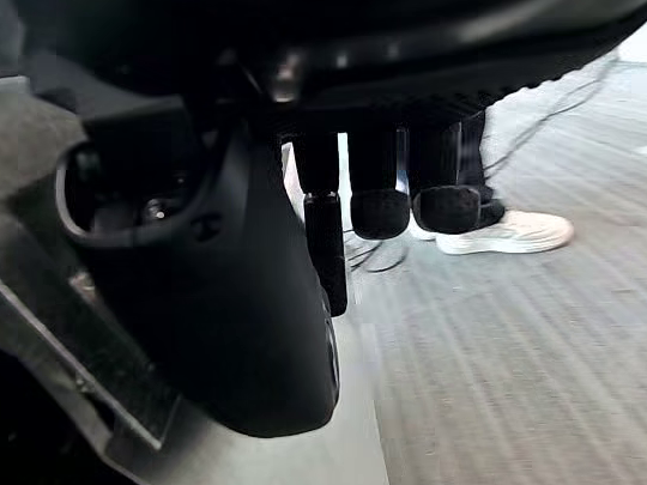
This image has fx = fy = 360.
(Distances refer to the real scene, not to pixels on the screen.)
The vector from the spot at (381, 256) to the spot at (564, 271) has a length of 43.4 centimeters.
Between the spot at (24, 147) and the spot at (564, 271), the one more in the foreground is the spot at (24, 147).
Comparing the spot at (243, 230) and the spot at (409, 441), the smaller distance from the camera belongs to the spot at (243, 230).
